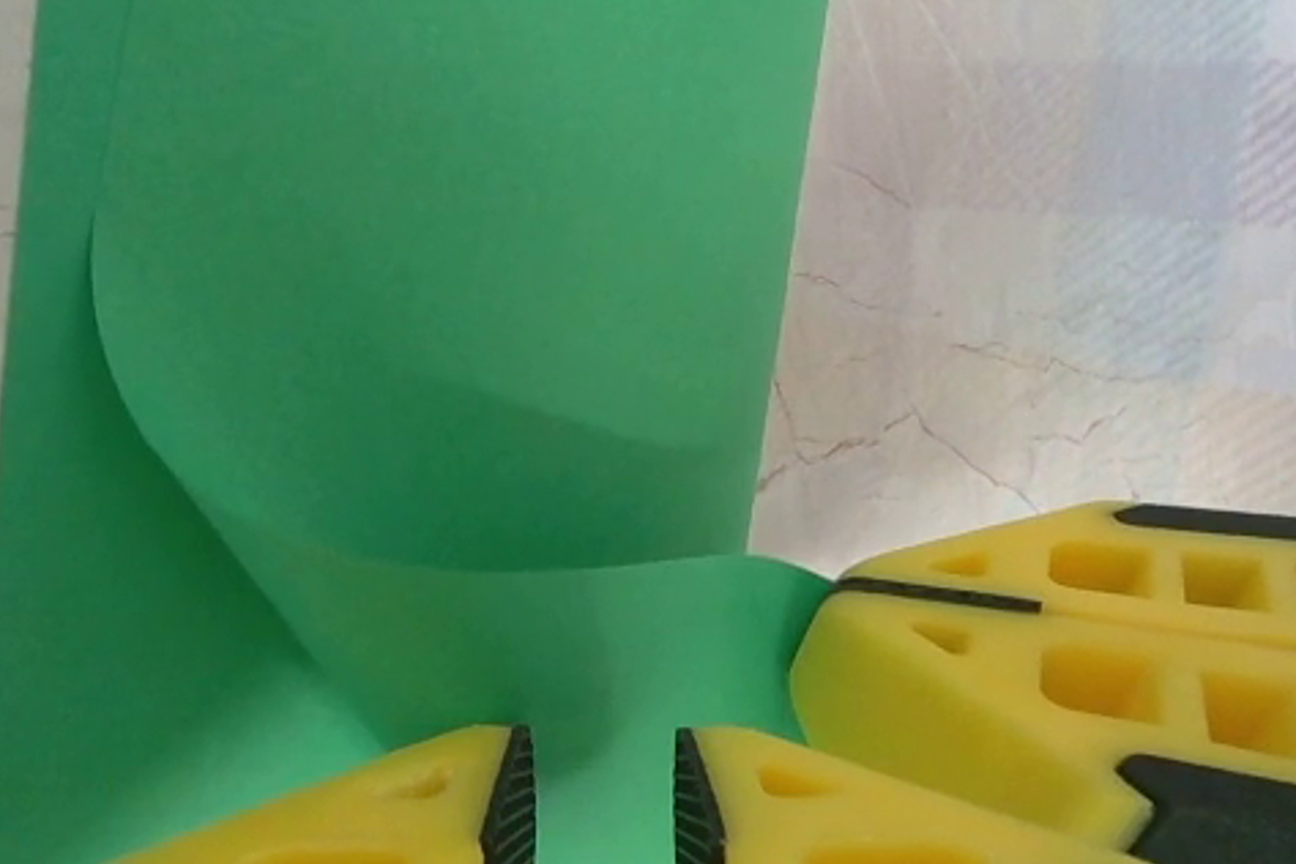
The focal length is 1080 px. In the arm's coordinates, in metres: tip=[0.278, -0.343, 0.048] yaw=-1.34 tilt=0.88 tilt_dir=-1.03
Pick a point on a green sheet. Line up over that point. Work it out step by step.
Green sheet: pixel (425, 77)
Going straight down, the gripper lands at: (472, 716)
Offset right in the image ≈ 0.007 m, after correcting for the viewing angle (in raw pixels, the point is left of the landing spot)
Offset up in the image ≈ 0.060 m
Image right, in the arm's axes = (cos(yaw), sin(yaw)) = (cos(-1.34), sin(-1.34)) = (0.229, -0.973)
Image up, in the arm's axes = (-sin(yaw), cos(yaw)) = (0.973, 0.229)
Move = offset right × image right + offset up × image up = 0.007 × (0.229, -0.973) + 0.060 × (0.973, 0.229) = (0.060, 0.007) m
Target = tip + move = (0.278, -0.343) + (0.060, 0.007) = (0.338, -0.336) m
Length of the move = √(0.060² + 0.007²) = 0.060 m
Lined up before the move (within 0.02 m)? 0.060 ≥ 0.02, so no
